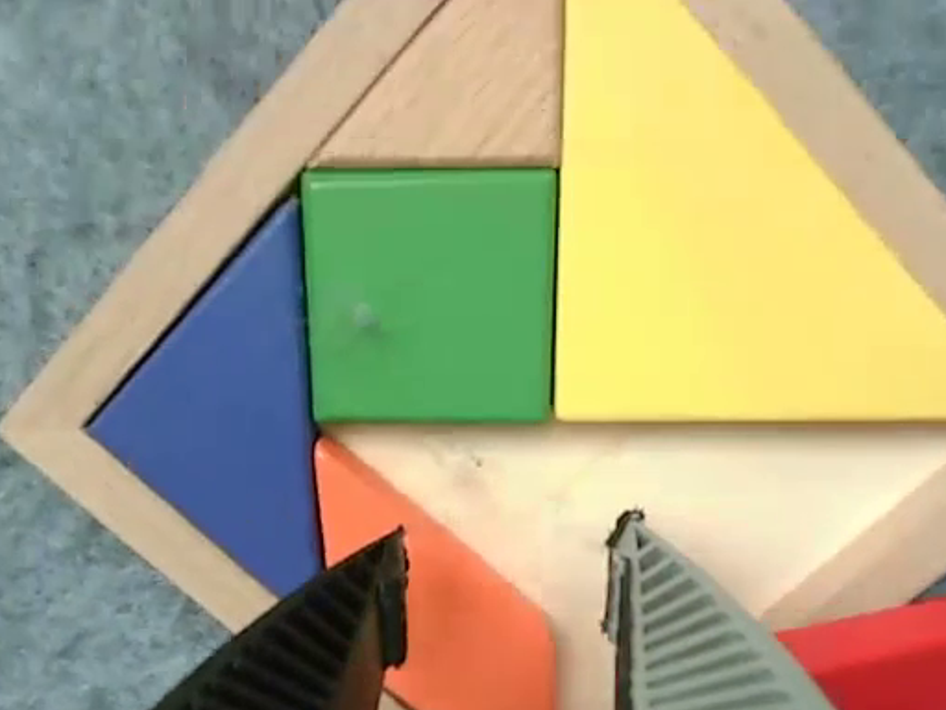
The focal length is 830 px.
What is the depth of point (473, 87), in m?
0.110
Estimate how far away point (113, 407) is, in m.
0.125
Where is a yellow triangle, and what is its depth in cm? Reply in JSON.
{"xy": [730, 250], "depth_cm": 11.5}
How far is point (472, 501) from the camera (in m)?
0.135
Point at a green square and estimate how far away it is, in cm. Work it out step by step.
Location: (431, 293)
Endpoints: (429, 169), (429, 422)
Size in the image = 422 - 169 = 253 px
Physical size ~ 3.5 cm
Depth = focal length * physical size / size in the image = 830 * 3.5 / 253 = 11.5 cm
